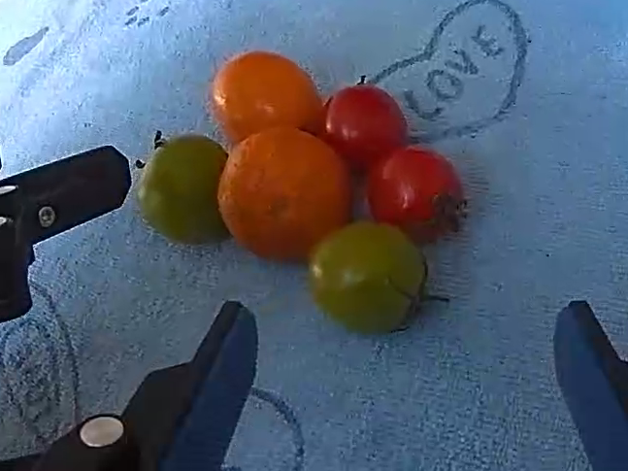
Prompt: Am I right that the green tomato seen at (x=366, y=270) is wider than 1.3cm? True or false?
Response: true

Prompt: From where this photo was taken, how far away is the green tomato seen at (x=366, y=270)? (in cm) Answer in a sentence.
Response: From where the picture was taken, the green tomato seen at (x=366, y=270) is about 14.5cm away.

